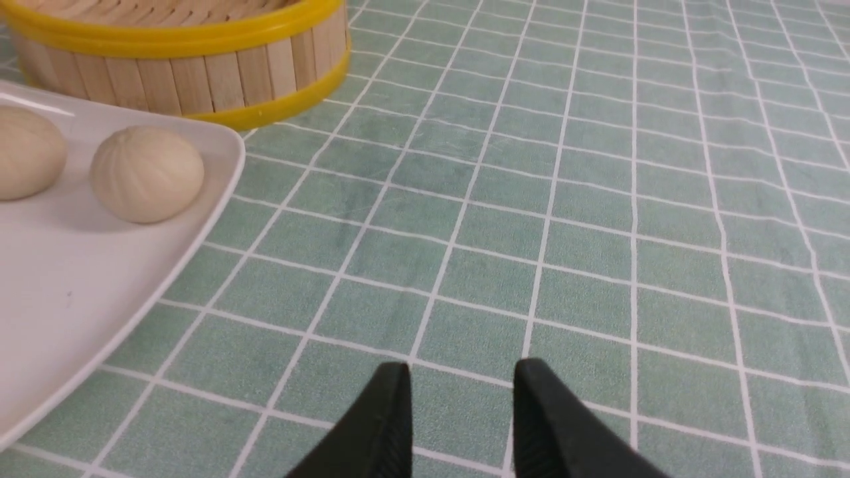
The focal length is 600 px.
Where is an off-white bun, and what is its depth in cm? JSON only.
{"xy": [146, 174], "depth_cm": 28.8}
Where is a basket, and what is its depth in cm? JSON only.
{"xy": [228, 62], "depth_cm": 35.5}
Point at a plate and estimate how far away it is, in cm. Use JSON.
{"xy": [89, 266], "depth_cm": 28.4}
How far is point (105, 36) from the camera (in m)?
0.327
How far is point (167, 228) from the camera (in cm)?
30.6
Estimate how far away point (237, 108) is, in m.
0.378
